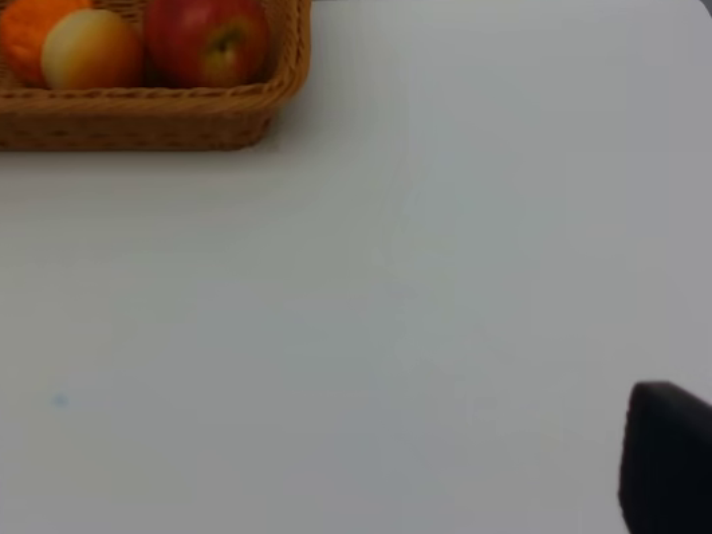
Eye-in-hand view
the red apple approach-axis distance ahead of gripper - 434 millimetres
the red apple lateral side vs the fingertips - Left
